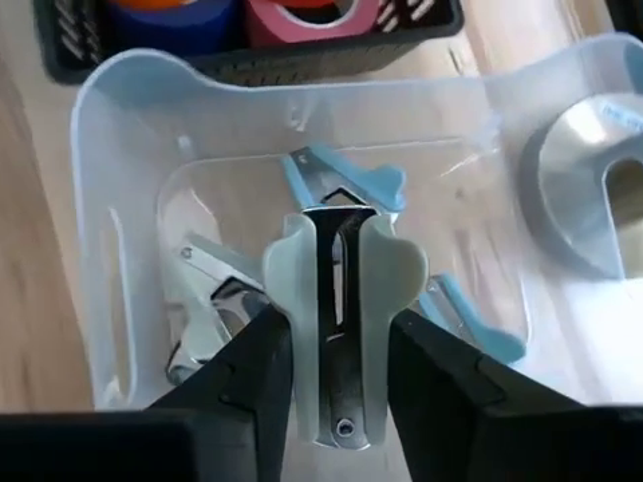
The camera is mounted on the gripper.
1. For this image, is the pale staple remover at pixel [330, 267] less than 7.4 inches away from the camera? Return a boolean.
true
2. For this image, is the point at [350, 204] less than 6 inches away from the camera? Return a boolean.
false
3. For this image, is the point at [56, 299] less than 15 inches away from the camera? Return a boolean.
true
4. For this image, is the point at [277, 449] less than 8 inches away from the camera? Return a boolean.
true
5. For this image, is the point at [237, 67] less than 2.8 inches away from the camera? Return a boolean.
false
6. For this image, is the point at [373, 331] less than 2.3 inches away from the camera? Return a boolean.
false
